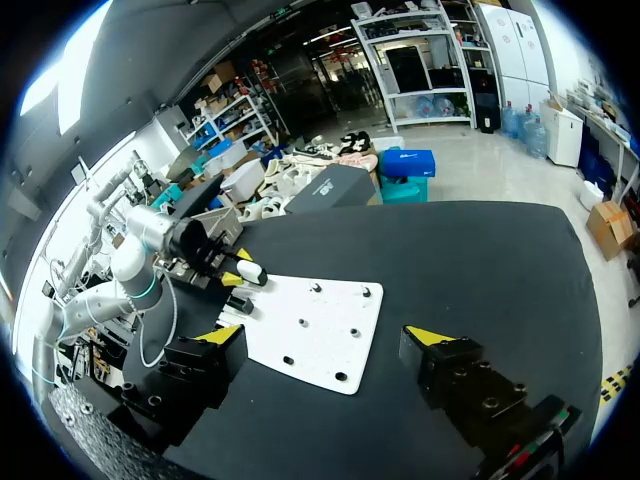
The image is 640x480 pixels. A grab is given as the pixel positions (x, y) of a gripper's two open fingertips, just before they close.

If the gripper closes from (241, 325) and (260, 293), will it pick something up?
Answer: Yes

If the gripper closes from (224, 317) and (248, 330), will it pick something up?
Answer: No

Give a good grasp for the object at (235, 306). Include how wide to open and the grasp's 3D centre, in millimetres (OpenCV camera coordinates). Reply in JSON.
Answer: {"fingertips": [[238, 293], [252, 321]], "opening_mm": 86, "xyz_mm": [-144, 100, 356]}

